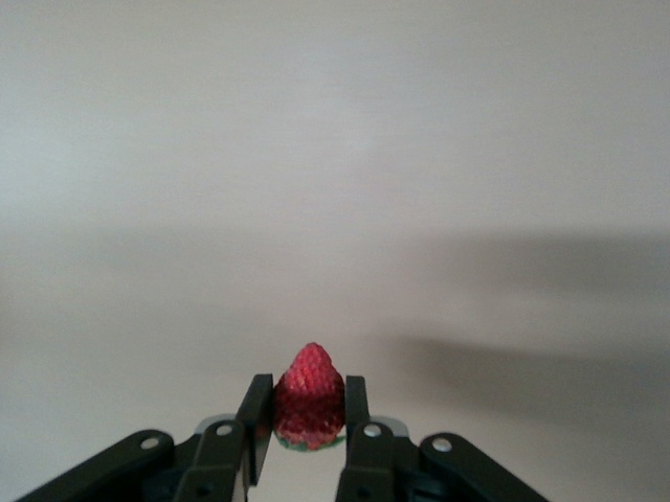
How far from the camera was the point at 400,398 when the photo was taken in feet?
0.832

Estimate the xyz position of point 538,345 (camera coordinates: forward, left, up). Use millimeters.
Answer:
(223, -111, -52)

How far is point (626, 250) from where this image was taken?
203 millimetres

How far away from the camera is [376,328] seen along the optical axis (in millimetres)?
251

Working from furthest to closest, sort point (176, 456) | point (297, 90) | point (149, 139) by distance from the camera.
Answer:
point (149, 139)
point (297, 90)
point (176, 456)

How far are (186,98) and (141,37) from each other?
0.054m

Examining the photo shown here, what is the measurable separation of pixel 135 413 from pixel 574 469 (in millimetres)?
314

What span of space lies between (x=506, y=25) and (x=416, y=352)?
0.608 ft

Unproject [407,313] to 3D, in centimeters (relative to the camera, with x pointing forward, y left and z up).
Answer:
(24.4, -4.2, -3.6)

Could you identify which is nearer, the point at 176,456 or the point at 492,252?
the point at 176,456

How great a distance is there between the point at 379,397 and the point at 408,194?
130 mm

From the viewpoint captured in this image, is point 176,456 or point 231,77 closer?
point 176,456

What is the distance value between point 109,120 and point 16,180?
112 mm

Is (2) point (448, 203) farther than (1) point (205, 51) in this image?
No

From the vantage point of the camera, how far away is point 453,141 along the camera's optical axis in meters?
0.220

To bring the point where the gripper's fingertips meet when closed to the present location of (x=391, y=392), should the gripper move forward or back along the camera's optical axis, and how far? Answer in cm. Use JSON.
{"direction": "forward", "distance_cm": 9.1}

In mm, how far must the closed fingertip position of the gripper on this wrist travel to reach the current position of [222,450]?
59

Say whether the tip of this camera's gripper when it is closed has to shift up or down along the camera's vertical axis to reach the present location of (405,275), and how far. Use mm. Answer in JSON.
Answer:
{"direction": "up", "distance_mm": 46}

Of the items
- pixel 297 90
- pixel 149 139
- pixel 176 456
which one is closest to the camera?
pixel 176 456

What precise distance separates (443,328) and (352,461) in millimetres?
148

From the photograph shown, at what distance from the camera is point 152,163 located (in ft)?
0.931

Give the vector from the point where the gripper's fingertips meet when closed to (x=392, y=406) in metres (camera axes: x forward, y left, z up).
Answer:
(0.092, -0.045, -0.038)

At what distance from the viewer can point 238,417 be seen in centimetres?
12.7

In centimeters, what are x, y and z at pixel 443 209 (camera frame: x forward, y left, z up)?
(22.8, -5.9, 2.4)

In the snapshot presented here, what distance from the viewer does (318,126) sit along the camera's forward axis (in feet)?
0.795

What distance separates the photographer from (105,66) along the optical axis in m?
0.283

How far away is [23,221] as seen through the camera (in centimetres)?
33.3
